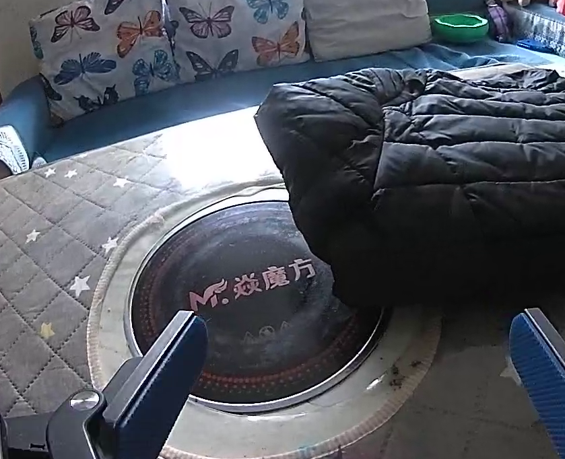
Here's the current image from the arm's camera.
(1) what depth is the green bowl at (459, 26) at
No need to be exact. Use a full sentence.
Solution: The estimated depth of the green bowl at (459, 26) from the camera is 5 feet.
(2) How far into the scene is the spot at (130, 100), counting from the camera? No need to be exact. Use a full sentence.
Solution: Seen from the camera, the spot at (130, 100) lies at a depth of 5 feet.
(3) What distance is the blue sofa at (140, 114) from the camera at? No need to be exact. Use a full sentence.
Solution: Along the camera's viewing axis, the blue sofa at (140, 114) is 5 feet out.
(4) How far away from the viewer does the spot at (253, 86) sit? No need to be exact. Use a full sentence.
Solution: The distance between the lens and the spot at (253, 86) is 5 feet.
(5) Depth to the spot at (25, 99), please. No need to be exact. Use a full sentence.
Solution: Looking through the camera, the spot at (25, 99) is about 4 feet away.
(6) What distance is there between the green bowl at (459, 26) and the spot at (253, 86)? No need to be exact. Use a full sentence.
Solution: As the crow flies, the green bowl at (459, 26) to the spot at (253, 86) is 3 feet.
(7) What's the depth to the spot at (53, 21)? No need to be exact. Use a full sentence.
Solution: The distance between the camera and the spot at (53, 21) comes out to 4 feet.
